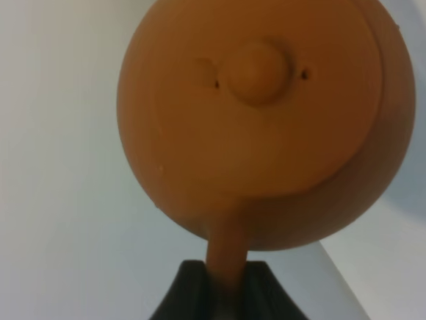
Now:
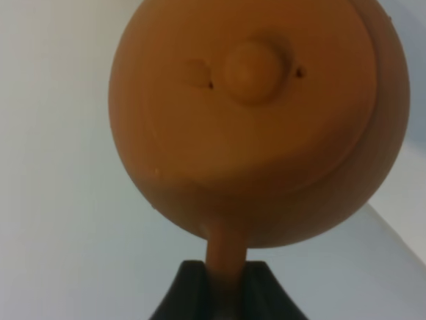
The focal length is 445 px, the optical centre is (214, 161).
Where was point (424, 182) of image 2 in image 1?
[373, 225]
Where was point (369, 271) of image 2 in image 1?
[305, 303]
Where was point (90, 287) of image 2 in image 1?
[22, 278]
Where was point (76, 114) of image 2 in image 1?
[42, 98]
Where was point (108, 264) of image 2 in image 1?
[45, 257]
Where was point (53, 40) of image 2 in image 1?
[33, 19]
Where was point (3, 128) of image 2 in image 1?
out of view
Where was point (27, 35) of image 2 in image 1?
[6, 8]
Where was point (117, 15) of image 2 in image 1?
[103, 8]
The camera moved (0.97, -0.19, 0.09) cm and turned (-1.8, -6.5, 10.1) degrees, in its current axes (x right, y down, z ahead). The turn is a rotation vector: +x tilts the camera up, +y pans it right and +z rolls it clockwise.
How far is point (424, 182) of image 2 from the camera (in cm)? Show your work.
In image 1: (373, 225)
Lens distortion: small
Corrected for the turn = (373, 225) rotated by (1.8, 6.5, -10.1) degrees = (440, 179)
Disparity in x = 440 - 424 = 16 px
Pixels from centre = 440 - 214 = 226 px
Depth = (focal length * move right - pixels from centre * move ahead) / disparity = (445 * 0.97 - 226 * 0.09) / 16 = (431.65 - 20.34) / 16 = 411.31 / 16 = 25.7 cm
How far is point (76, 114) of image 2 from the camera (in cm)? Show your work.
In image 1: (42, 98)
Lens distortion: small
Corrected for the turn = (42, 98) rotated by (1.8, 6.5, -10.1) degrees = (88, 112)
Disparity in x = 88 - 76 = 12 px
Pixels from centre = 88 - 214 = -126 px
Depth = (focal length * move right - pixels from centre * move ahead) / disparity = (445 * 0.97 - (-126) * 0.09) / 12 = (431.65 - (-11.34)) / 12 = 442.99 / 12 = 36.9 cm
